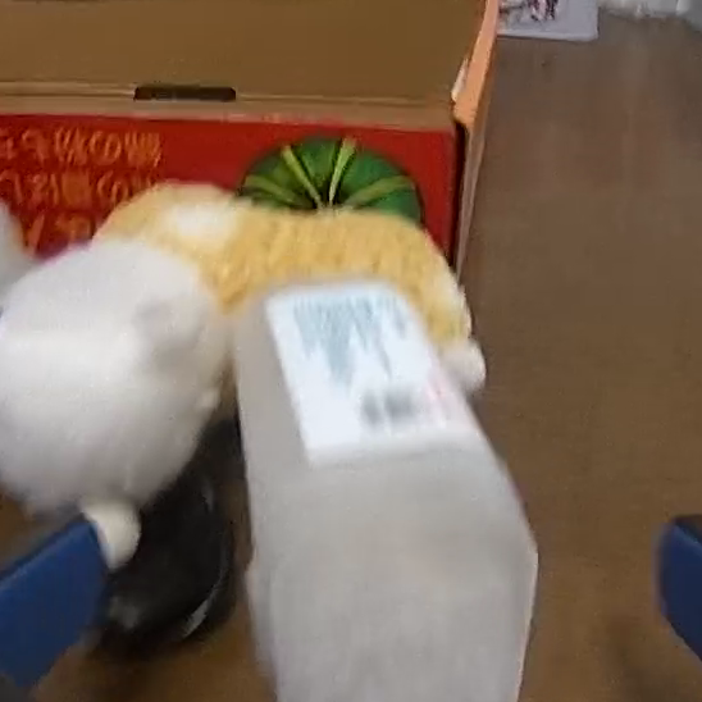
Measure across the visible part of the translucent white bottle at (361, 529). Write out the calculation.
Real size ≈ 4.3 cm
Edge pixels: (252, 536), (525, 520)
Size in pixels = √((525 - 252)² + (536 - 520)²) = 273 px
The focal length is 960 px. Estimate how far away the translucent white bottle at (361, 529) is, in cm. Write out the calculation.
Distance from the camera = focal length · real size / size in pixels = 960 · 4.3 / 273 = 15.1 cm
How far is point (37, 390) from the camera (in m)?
0.176
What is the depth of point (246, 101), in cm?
49.9
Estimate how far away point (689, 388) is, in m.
0.276
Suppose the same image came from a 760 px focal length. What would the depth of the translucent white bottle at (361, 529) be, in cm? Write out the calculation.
Distance from the camera = focal length · real size / size in pixels = 760 · 4.3 / 273 = 12.0 cm
